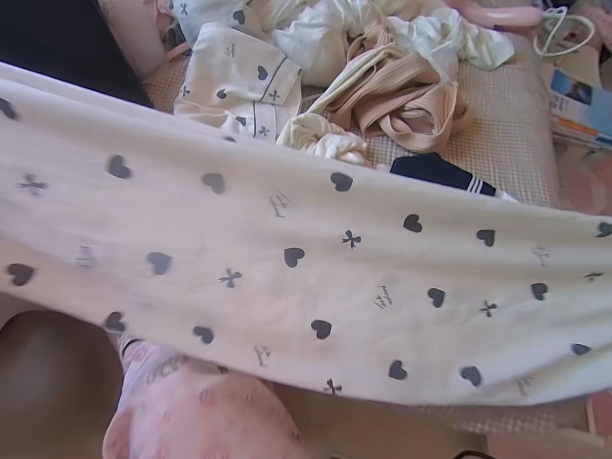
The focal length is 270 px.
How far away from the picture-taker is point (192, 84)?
1.623ft

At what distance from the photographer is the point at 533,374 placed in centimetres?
31.6

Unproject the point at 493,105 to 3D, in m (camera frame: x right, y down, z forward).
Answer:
(0.423, -0.279, 0.617)

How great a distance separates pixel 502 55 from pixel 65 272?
0.917 meters

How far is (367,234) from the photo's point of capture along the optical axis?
0.294 metres

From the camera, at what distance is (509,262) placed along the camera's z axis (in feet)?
1.058

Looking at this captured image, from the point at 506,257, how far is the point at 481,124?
15.99 inches

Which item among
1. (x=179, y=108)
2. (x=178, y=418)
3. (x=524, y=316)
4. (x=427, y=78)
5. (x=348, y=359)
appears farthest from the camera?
(x=427, y=78)

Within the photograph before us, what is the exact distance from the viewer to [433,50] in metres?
0.567

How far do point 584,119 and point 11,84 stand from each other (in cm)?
128.5

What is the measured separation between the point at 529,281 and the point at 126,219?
45.1 centimetres

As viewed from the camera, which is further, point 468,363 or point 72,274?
point 468,363

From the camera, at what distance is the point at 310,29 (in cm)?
51.3

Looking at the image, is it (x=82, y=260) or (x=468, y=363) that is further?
(x=468, y=363)

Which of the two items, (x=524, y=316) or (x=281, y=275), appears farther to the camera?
(x=524, y=316)

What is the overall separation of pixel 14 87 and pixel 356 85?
0.476 meters

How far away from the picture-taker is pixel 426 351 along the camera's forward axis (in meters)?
0.313

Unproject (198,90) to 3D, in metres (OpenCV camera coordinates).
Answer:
(-0.197, -0.254, 0.498)

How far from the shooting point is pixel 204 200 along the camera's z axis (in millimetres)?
270

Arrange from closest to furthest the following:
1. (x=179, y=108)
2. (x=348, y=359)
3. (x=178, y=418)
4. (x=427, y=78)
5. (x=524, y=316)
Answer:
(x=178, y=418) < (x=348, y=359) < (x=524, y=316) < (x=179, y=108) < (x=427, y=78)

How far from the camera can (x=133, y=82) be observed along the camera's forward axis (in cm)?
54.1

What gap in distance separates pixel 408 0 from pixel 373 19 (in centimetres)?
14.0

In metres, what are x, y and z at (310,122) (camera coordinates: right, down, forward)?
(0.009, -0.191, 0.487)
